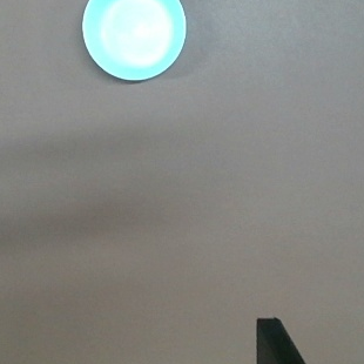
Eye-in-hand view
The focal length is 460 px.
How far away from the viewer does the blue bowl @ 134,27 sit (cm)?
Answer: Estimated at 55.4 cm.
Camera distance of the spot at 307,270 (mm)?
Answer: The depth is 645 mm.
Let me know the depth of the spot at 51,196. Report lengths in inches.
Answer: Maybe 23.8 in.
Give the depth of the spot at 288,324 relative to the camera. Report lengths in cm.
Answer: It's roughly 66.3 cm from the lens.
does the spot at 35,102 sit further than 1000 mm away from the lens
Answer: no
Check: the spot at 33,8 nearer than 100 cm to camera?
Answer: yes
